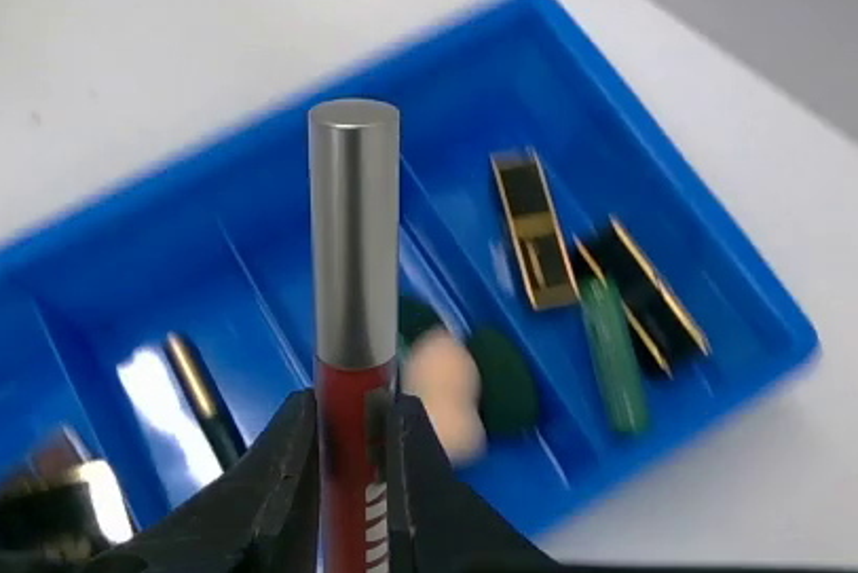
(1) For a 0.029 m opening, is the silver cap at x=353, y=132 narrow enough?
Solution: yes
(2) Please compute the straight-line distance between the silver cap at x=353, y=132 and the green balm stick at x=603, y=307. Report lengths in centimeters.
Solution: That's roughly 27.2 cm.
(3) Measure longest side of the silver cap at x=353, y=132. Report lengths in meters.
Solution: 0.042 m.
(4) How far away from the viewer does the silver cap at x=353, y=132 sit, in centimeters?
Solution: It's 11.7 cm away.
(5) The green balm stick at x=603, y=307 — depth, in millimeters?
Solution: About 369 mm.
